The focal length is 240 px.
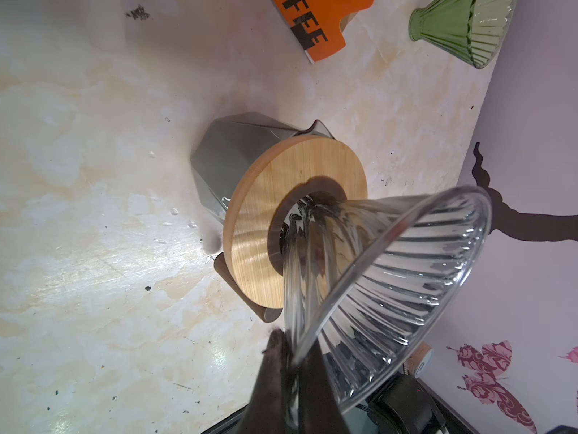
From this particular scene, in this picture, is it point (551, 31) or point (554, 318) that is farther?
point (554, 318)

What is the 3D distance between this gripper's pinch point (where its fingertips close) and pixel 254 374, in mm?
291

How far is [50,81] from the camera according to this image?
0.14 meters

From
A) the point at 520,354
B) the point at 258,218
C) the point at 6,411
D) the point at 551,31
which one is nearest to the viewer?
the point at 258,218

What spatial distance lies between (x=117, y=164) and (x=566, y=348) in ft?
2.50

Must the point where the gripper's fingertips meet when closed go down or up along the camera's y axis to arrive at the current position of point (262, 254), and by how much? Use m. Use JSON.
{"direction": "up", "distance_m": 0.029}

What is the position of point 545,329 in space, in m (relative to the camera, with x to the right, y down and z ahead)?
(0.509, 0.209, 0.490)

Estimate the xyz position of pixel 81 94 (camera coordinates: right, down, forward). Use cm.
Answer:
(-12.7, -7.0, 14.4)

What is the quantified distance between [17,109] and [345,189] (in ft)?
0.62

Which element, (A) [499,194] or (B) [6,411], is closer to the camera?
(B) [6,411]

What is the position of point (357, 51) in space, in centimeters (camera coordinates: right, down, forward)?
(7.2, -16.3, 24.9)

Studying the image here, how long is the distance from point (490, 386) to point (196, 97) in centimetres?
81.6

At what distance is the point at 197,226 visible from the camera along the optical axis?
0.710 feet

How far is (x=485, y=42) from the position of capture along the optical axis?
24.5 centimetres

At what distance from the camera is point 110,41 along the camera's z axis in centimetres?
14.3

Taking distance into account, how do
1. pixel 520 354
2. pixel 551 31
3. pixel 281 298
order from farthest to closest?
pixel 520 354, pixel 551 31, pixel 281 298

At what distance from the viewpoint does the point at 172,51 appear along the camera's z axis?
0.16 m

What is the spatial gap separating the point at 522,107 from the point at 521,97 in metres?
0.02

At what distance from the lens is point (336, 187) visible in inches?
5.52

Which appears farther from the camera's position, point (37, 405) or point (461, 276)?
point (37, 405)

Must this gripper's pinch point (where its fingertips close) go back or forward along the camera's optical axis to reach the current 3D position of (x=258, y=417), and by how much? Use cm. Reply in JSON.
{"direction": "back", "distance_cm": 3.8}

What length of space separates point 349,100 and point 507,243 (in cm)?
50.3

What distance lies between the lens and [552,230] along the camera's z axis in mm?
459

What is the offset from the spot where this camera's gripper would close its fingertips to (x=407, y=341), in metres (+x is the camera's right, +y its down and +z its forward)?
(0.067, 0.018, 0.041)

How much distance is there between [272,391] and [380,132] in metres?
0.32

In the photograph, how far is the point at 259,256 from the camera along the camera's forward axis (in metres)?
0.13

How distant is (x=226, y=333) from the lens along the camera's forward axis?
28.2cm
